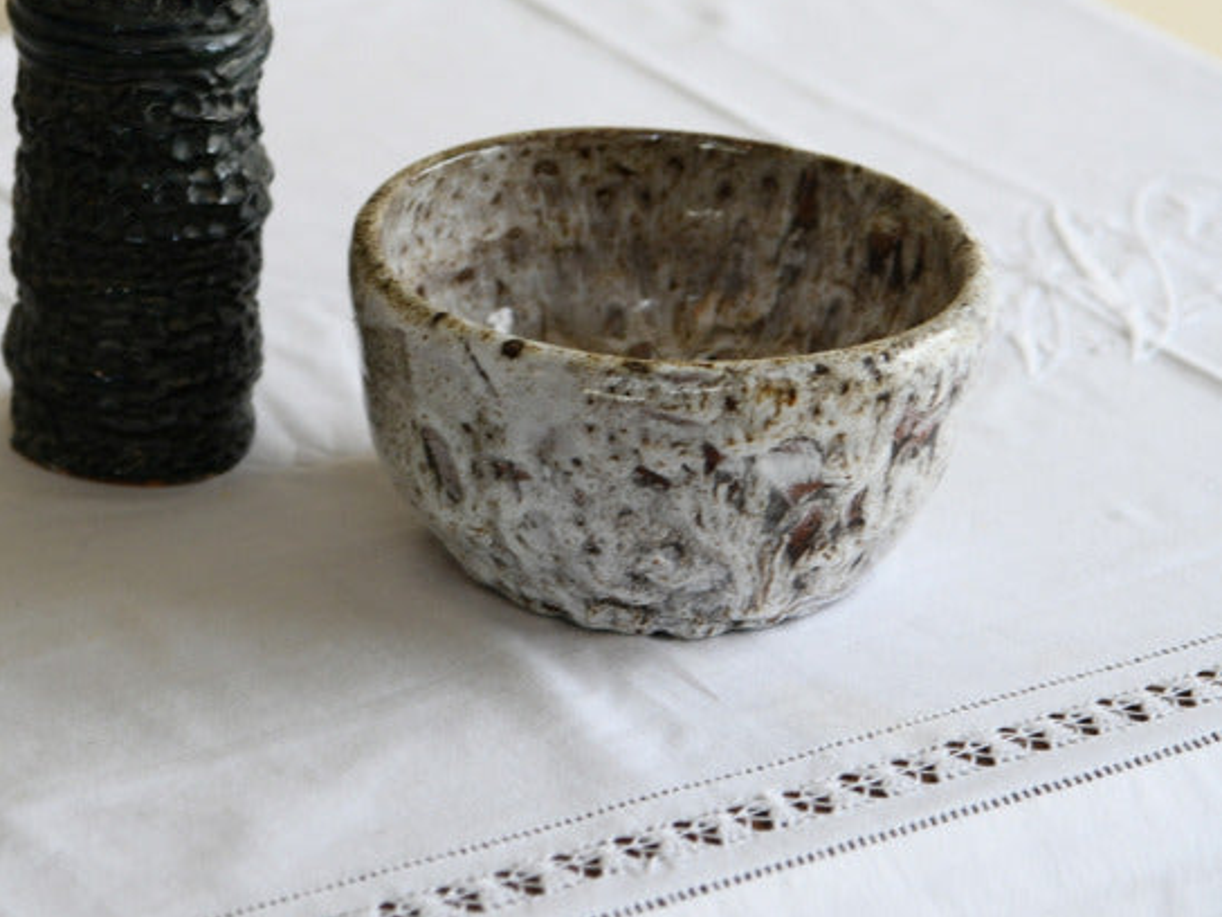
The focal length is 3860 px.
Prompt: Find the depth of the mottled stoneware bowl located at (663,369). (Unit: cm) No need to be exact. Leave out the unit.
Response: 81

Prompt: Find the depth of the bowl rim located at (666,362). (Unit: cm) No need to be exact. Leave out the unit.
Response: 83

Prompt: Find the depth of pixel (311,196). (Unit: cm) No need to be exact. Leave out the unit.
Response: 113

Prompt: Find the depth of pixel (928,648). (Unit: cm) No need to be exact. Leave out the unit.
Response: 88

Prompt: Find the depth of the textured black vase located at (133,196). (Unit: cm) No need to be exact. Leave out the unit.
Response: 91

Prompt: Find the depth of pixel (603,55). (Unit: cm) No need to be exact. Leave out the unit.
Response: 125

